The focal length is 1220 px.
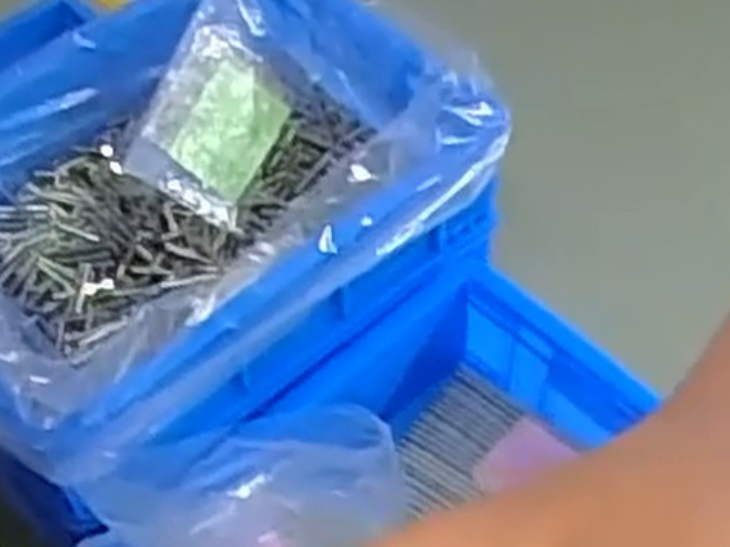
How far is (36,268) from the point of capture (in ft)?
2.919

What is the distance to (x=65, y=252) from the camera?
89.4 centimetres

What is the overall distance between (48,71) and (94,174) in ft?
0.280

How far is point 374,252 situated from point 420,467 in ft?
0.607

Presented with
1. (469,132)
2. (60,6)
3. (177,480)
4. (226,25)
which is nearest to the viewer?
(177,480)

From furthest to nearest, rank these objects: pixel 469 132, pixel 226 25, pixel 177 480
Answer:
pixel 226 25, pixel 469 132, pixel 177 480

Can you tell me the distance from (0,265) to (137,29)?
0.206 m

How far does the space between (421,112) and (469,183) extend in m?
0.059

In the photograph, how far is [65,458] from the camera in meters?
0.720

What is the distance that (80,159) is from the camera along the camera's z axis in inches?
36.79

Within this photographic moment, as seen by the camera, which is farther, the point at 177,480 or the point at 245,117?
the point at 245,117

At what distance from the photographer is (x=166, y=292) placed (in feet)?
2.873

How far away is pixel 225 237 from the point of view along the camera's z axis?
0.895m

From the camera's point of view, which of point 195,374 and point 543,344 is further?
point 543,344

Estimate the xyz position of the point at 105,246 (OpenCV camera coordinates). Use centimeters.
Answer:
(-19.1, -2.0, 89.3)

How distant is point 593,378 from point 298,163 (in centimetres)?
26.8

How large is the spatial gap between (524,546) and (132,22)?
2.699ft

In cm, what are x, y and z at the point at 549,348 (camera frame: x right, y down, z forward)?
(13.0, 5.3, 87.7)

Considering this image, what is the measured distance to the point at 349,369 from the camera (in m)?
0.881

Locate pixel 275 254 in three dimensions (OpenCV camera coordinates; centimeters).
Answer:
(-6.3, -1.4, 86.4)

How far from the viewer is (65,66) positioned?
35.31 inches

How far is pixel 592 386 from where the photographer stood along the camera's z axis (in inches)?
34.35

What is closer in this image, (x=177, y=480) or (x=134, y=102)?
(x=177, y=480)
